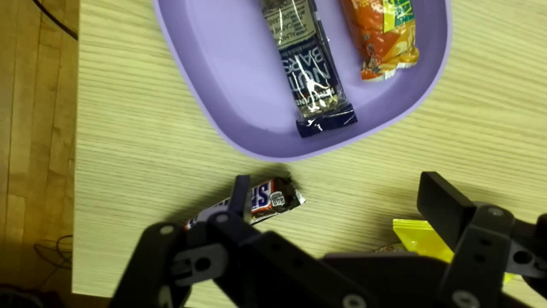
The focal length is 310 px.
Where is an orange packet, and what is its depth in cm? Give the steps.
Pixel: (380, 20)
Endpoints: (354, 42), (415, 25)
Size in the image = sqrt((415 - 354)^2 + (42 - 25)^2) = 63 px
Actual size ≈ 4.1 cm
Depth = focal length * actual size / size in the image = 310 * 4.1 / 63 = 20.2 cm
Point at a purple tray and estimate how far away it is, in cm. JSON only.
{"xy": [221, 44], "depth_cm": 23.4}
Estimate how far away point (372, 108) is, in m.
0.251
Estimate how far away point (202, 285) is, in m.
0.313
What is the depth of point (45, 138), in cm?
99.6
